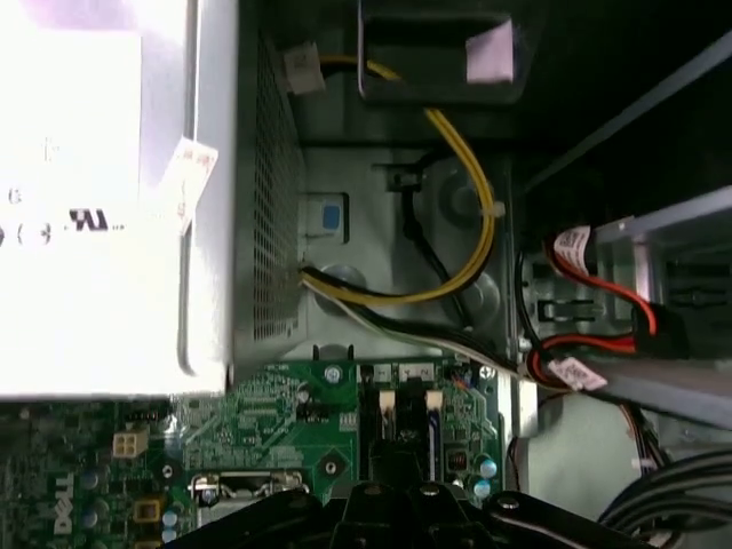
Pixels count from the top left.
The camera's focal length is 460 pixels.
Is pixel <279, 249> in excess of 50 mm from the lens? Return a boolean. true
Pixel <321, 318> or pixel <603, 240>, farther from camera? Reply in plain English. Pixel <321, 318> is further away.
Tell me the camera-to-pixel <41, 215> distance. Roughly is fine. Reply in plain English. I'd estimate 75 mm.
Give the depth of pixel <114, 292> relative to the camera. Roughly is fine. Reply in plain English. Roughly 75 mm from the viewpoint.
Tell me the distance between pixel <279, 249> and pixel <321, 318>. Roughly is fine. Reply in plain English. 95 mm
